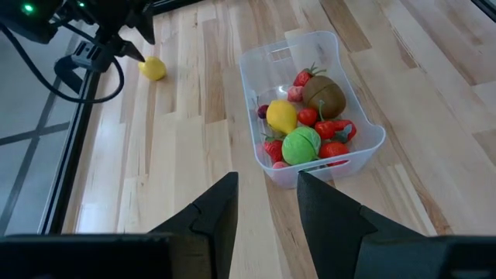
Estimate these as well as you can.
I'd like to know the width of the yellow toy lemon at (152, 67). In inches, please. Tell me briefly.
The yellow toy lemon at (152, 67) is roughly 1.7in across.

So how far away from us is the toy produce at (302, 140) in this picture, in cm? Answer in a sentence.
From the lens, the toy produce at (302, 140) is about 30.3cm away.

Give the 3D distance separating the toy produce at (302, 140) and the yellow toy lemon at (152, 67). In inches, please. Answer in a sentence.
The actual distance between the toy produce at (302, 140) and the yellow toy lemon at (152, 67) is close to 12.9in.

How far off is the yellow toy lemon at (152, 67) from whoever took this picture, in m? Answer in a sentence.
From the lens, the yellow toy lemon at (152, 67) is about 0.469m away.

